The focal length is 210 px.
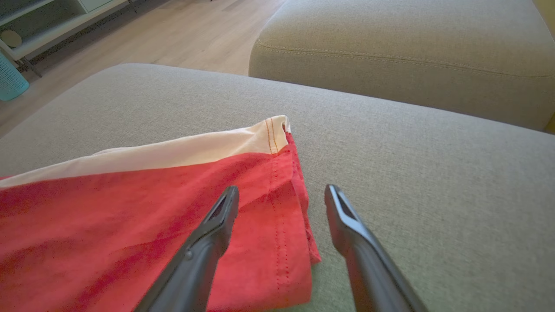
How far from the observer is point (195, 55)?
4.068ft

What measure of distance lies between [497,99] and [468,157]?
27.1cm

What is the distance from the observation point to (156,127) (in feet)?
0.85

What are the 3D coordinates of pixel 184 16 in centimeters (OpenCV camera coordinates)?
(-72.8, -122.9, 162.8)

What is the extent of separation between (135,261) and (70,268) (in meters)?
0.05

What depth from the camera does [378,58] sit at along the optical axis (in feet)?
1.20

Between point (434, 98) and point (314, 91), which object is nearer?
point (314, 91)

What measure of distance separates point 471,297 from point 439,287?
0.057 ft

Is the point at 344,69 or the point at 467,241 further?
the point at 344,69

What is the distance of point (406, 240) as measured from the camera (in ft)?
0.46

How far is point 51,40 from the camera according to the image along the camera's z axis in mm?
1383

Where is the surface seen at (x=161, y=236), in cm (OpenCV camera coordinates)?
(-8.4, 4.6, 15.4)

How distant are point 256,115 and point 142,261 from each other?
17.4 centimetres

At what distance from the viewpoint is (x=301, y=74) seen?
0.43 m

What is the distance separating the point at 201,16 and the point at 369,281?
202.1 centimetres

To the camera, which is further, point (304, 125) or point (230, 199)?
point (304, 125)

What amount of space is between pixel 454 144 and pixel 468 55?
25.7 cm

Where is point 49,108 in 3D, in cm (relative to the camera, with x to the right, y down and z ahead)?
(-41.1, -11.7, 36.4)

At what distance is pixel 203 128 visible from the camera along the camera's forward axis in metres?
0.24

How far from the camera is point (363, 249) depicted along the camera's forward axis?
7.1 cm

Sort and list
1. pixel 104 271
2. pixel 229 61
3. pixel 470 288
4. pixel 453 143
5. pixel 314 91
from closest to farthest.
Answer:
pixel 470 288 < pixel 104 271 < pixel 453 143 < pixel 314 91 < pixel 229 61

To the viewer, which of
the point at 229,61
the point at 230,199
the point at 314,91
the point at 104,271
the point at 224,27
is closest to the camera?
the point at 230,199

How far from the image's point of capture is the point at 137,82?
1.157 feet
